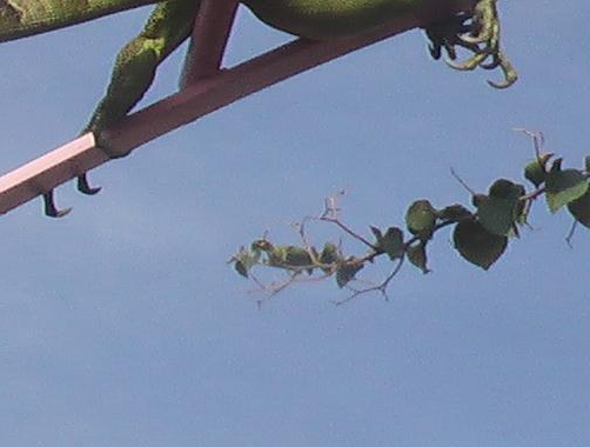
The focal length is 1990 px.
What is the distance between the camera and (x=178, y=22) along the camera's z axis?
12.7 feet

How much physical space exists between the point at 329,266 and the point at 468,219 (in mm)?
360

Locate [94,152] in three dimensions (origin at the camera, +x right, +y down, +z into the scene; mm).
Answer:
(-327, -116, 3257)

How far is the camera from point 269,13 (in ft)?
11.9

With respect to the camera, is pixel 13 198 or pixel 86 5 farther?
pixel 86 5

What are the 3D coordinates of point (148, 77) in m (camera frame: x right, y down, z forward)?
(-0.27, -0.27, 3.69)

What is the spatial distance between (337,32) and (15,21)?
1.92 ft

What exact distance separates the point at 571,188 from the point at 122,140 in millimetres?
937

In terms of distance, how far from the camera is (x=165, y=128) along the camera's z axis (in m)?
3.31

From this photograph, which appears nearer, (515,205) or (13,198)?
(13,198)

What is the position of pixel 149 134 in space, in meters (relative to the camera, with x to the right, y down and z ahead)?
(-0.24, -0.15, 3.31)

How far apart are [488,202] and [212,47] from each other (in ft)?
2.79

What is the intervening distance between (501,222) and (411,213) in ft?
0.65

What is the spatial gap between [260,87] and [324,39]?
35cm

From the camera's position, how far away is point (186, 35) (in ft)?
12.8

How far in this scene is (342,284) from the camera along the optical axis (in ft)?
13.4

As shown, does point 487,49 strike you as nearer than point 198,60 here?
No

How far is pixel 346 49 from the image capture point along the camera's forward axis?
140 inches

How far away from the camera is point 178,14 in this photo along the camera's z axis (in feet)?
12.7

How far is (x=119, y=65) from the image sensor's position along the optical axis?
3.62 meters

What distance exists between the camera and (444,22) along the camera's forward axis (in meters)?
3.98
